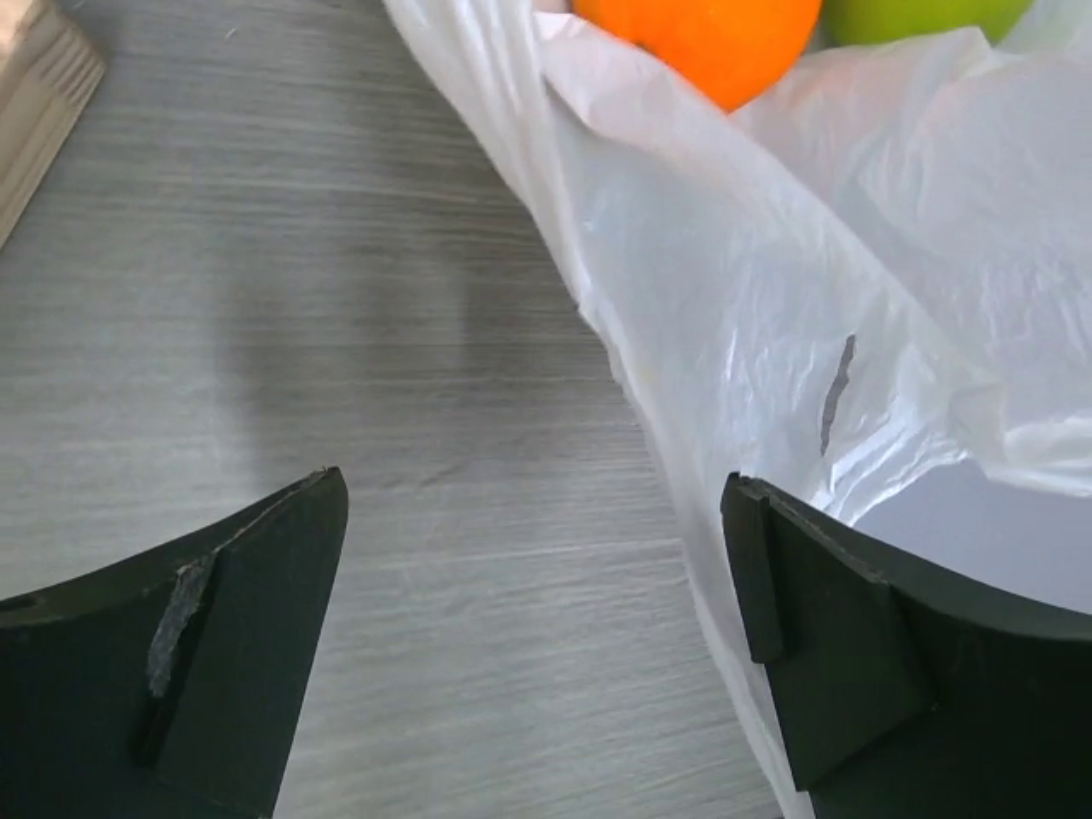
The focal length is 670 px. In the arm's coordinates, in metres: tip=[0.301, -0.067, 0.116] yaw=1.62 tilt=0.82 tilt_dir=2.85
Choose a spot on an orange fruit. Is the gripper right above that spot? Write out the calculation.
Orange fruit: pixel (717, 34)
Going straight down, the gripper lands at: (447, 428)
Error right in the image: about 0.066 m
Error up in the image: about 0.120 m
Image right, in the arm's axes = (cos(yaw), sin(yaw)) = (cos(1.62), sin(1.62)) = (-0.049, 0.999)
Image up, in the arm's axes = (-sin(yaw), cos(yaw)) = (-0.999, -0.049)
Move = error right * image right + error up * image up = 0.066 * (-0.049, 0.999) + 0.120 * (-0.999, -0.049) = (-0.123, 0.060) m
Goal = tip + move = (0.301, -0.067) + (-0.123, 0.060) = (0.178, -0.007) m
Length of the move = sqrt((-0.123)^2 + 0.060^2) = 0.137 m
Lined up (within 0.02 m)? 0.137 >= 0.02, so no
